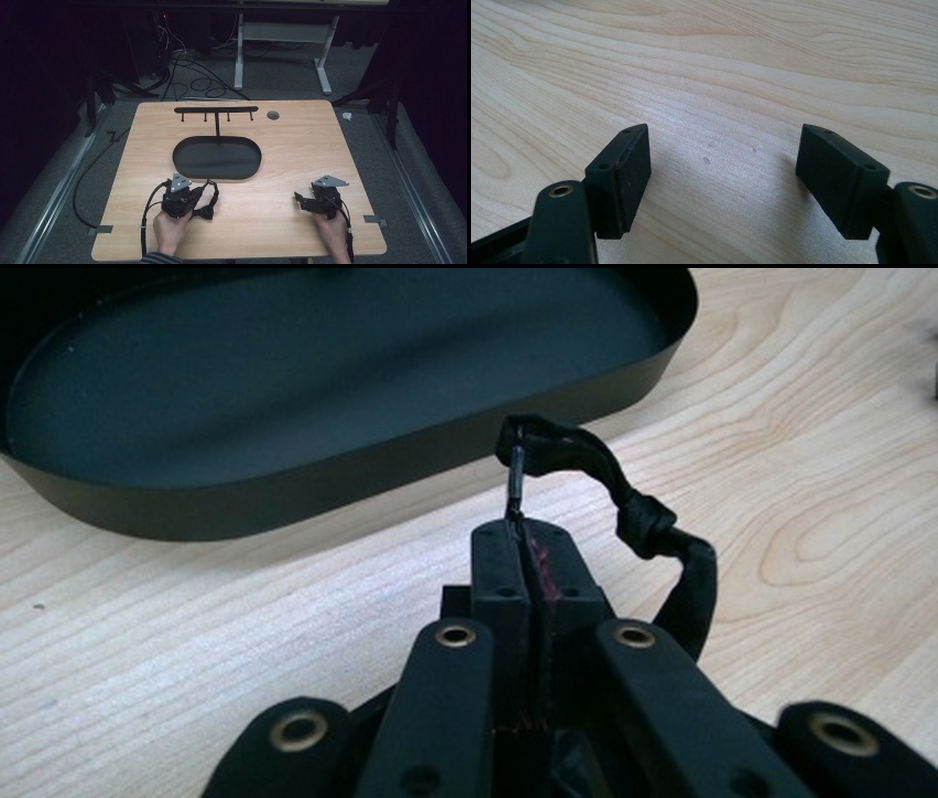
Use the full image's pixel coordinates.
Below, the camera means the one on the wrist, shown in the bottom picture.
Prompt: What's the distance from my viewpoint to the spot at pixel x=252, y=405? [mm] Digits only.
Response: 190

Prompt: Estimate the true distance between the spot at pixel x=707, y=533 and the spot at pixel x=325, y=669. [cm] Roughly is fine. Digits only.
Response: 15

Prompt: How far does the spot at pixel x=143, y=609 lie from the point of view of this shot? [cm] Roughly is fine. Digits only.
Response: 14

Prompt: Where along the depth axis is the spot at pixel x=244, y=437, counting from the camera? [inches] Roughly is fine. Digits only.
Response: 7

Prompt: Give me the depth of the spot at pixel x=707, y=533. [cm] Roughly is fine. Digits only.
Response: 19

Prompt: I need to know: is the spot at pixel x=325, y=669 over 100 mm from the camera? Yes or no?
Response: Yes

